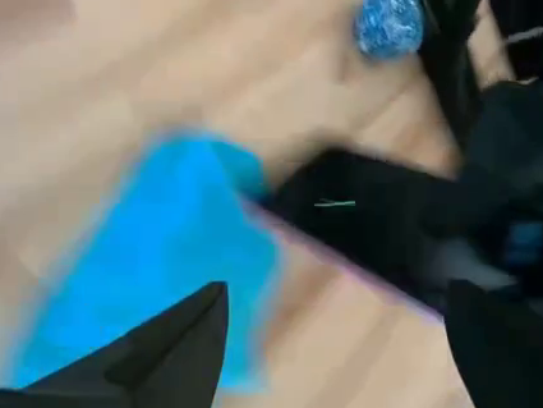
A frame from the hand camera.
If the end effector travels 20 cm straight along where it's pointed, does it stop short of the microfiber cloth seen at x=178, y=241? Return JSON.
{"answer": false}

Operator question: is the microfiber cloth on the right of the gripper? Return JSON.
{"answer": false}

